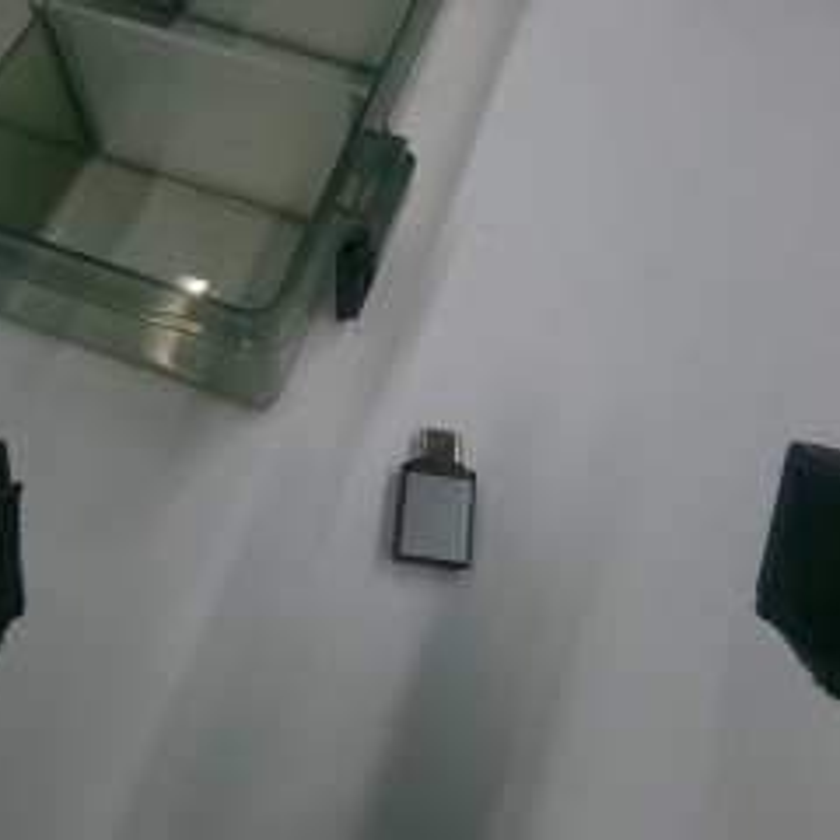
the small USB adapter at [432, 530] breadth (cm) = 1.4
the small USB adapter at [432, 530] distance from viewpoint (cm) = 14.4
